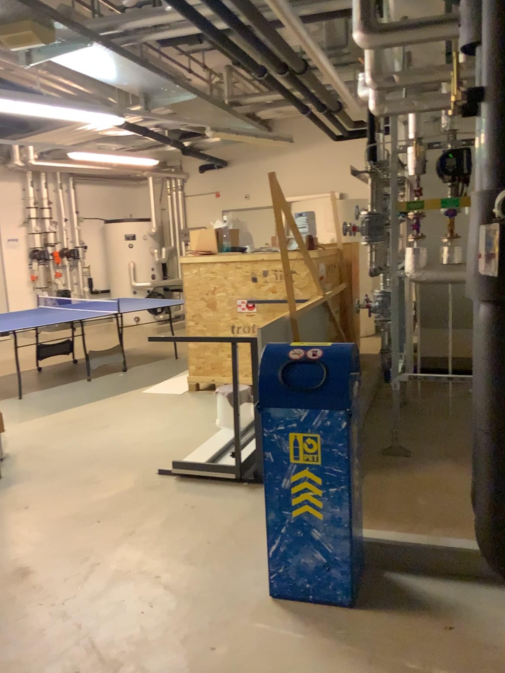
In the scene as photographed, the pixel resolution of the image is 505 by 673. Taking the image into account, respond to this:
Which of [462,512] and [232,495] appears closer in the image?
[462,512]

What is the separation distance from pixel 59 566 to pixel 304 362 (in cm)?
157

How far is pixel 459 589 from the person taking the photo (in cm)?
259

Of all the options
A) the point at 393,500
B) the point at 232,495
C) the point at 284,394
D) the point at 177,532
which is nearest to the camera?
the point at 284,394

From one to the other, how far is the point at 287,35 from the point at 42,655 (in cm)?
358

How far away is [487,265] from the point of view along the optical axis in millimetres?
1858

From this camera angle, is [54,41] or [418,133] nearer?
[418,133]

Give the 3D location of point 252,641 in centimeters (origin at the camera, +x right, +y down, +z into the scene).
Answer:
(0, 117, 234)

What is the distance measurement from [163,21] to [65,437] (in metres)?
3.15

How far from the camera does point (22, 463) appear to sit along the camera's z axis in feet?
14.0

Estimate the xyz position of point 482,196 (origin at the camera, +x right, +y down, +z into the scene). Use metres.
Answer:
(0.72, -0.44, 1.92)

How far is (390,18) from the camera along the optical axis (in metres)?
3.29

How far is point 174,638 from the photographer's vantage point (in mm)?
2366

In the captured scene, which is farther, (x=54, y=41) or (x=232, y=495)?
(x=54, y=41)

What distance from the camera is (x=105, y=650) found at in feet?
7.60

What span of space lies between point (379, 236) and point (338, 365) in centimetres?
187

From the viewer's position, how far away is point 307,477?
249cm

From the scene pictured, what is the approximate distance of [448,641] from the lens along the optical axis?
90.3 inches

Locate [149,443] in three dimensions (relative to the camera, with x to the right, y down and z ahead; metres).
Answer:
(-0.79, 0.81, 4.61)

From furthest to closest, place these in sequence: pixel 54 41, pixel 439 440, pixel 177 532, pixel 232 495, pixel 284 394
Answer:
pixel 439 440
pixel 54 41
pixel 232 495
pixel 177 532
pixel 284 394

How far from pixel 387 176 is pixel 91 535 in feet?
9.12

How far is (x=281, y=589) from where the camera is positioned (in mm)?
2599

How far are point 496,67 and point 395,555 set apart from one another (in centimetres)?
209
